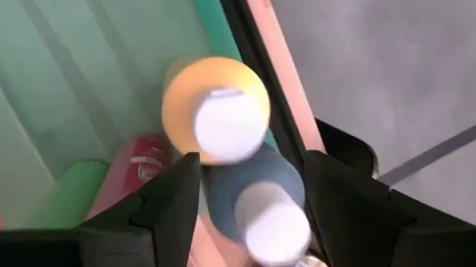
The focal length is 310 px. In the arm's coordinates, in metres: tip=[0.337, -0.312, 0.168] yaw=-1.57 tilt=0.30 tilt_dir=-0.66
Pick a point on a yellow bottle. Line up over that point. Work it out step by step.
Yellow bottle: at (215, 109)
Where the gripper would land: (243, 146)
Offset right in the picture ≈ -0.012 m
Offset up in the picture ≈ 0.016 m
Picture right, in the arm's axes = (cos(yaw), sin(yaw)) = (cos(-1.57), sin(-1.57)) = (0.001, -1.000)
Picture up, in the arm's axes = (-sin(yaw), cos(yaw)) = (1.000, 0.001)
Move = offset right × picture right + offset up × picture up = -0.012 × (0.001, -1.000) + 0.016 × (1.000, 0.001) = (0.016, 0.012) m
Goal = tip + move = (0.337, -0.312) + (0.016, 0.012) = (0.353, -0.300) m
Distance to move = √(0.016² + 0.012²) = 0.02000 m
Lined up before moving (within 0.02 m)? 0.02000 ≥ 0.02, so no
